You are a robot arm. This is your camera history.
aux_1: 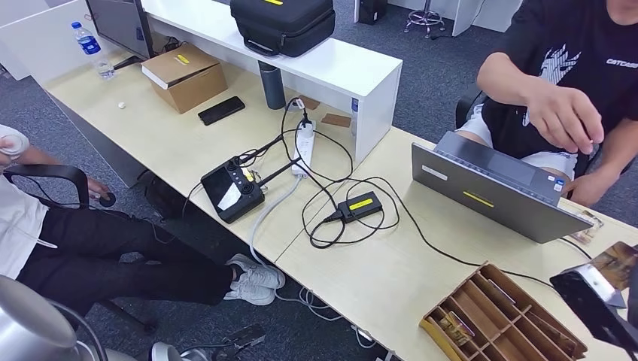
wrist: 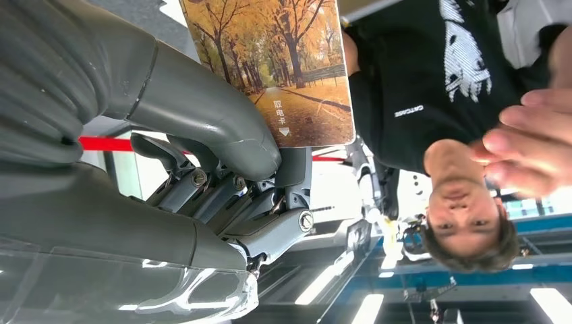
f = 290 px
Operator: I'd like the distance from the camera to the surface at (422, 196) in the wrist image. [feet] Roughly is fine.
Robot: 6 ft
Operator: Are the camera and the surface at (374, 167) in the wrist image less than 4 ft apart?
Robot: no
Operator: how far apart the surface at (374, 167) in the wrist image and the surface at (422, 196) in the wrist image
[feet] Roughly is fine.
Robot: 1 ft
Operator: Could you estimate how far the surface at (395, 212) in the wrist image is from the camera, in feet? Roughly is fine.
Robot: 6 ft
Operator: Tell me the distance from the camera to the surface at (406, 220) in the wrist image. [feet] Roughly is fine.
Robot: 6 ft
